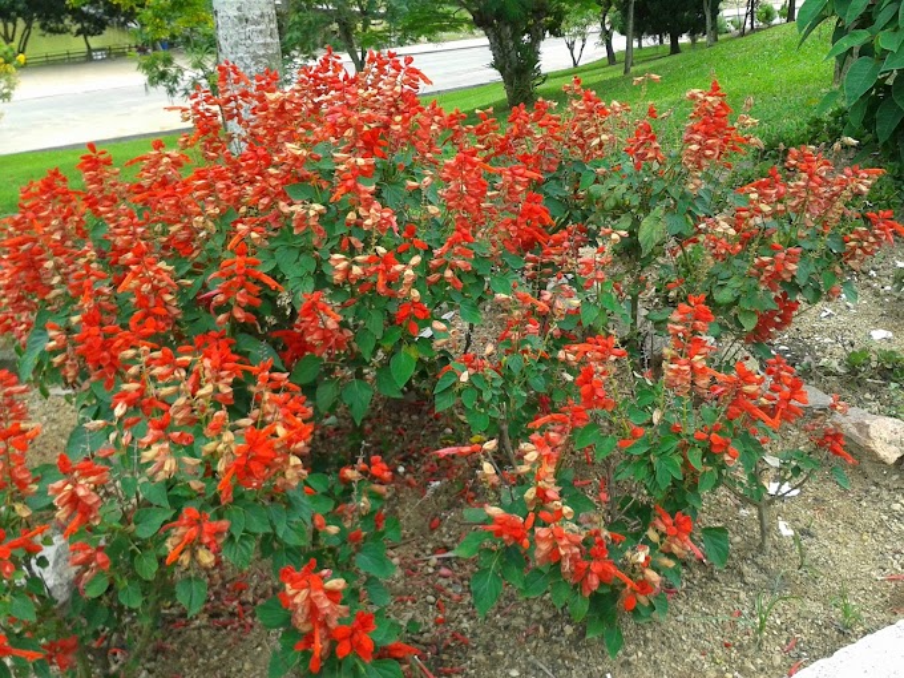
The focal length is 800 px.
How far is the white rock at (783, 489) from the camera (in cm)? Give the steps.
Endpoints: (766, 489), (800, 490)
True span ≈ 13.7 cm
Apparent span = √((800 - 766)² + (490 - 489)²) = 34 px
Depth = focal length × true span / apparent span = 800 × 13.7 / 34 = 322.4 cm
